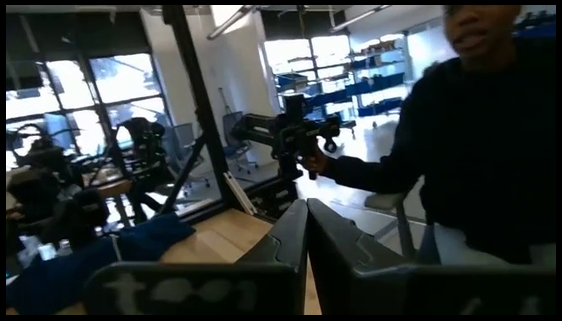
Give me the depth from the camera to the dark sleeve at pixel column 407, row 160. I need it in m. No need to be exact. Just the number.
0.7
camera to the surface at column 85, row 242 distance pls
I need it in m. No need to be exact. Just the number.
0.6
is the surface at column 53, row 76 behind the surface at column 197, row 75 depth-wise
yes
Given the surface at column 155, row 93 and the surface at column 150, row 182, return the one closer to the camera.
surface at column 150, row 182
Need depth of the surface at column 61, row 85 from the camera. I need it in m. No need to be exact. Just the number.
3.3
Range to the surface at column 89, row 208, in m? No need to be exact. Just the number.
0.5
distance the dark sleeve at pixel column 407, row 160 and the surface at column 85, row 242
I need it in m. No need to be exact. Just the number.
0.8
